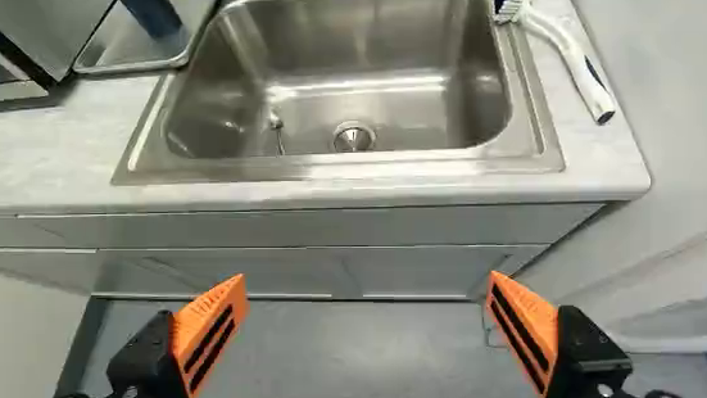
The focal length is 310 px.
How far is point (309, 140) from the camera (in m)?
0.729
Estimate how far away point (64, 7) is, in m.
0.531
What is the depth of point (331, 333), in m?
1.153
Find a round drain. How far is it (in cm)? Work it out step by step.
Position in the image: (350, 135)
Endpoints: (334, 137), (375, 137)
Size in the image = 375 - 334 = 41 px
Physical size ≈ 9.7 cm
Distance = focal length × physical size / size in the image = 310 × 9.7 / 41 = 73.3 cm
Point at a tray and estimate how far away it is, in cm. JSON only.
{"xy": [119, 48], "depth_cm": 60.4}
